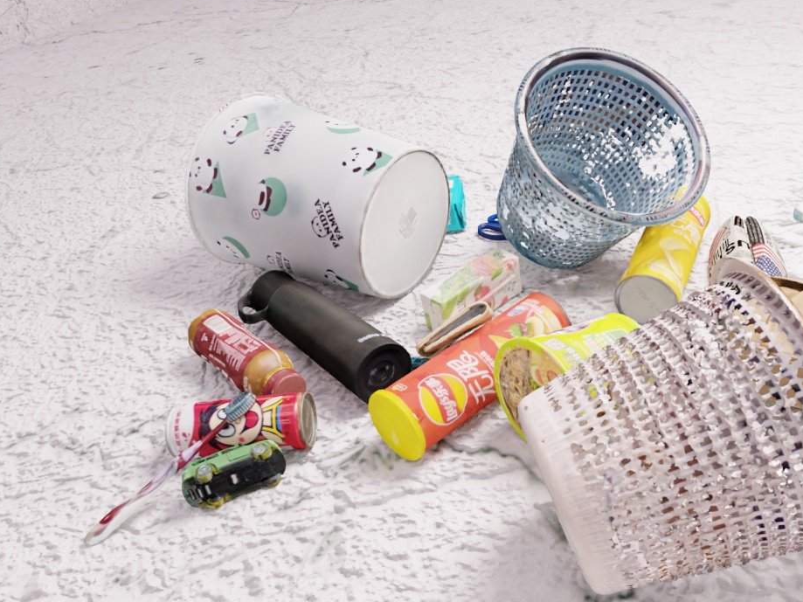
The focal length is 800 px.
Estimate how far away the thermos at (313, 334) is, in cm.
87.2
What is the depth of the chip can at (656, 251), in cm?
92.5
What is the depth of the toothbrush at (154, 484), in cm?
71.5
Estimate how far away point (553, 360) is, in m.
0.682
